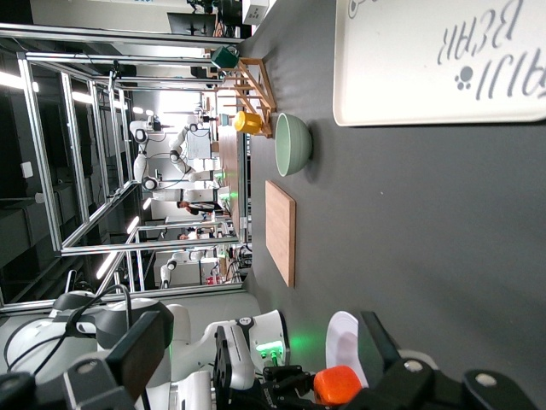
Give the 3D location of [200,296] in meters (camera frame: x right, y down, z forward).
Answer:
(-0.372, 0.444, 1.615)

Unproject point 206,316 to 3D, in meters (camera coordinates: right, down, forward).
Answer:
(-0.301, 0.480, 1.435)

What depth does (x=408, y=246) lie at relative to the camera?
1.236 ft

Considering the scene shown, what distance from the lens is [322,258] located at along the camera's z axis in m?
0.66

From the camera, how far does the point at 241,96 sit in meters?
1.21

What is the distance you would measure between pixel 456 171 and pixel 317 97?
1.294 ft

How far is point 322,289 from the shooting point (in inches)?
26.41

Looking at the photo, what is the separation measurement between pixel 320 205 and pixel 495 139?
413mm

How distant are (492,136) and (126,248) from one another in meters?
2.25

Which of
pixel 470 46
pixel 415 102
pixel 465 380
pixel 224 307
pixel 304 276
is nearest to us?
pixel 465 380

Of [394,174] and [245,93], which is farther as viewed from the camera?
[245,93]

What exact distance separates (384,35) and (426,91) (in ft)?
0.39

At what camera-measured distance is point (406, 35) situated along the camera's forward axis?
358mm

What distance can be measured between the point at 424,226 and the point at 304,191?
0.42m

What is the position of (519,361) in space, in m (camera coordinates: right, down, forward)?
(0.183, 0.116, 0.245)

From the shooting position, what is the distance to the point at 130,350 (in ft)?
0.39

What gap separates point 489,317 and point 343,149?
0.33 meters

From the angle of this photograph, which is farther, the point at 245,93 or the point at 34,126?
the point at 34,126

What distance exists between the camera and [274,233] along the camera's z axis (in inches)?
40.62

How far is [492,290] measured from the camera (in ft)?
0.87

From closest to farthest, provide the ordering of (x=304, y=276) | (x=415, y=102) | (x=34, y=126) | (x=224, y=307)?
1. (x=415, y=102)
2. (x=304, y=276)
3. (x=224, y=307)
4. (x=34, y=126)

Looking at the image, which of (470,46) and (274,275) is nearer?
(470,46)

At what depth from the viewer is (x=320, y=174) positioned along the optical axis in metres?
0.65
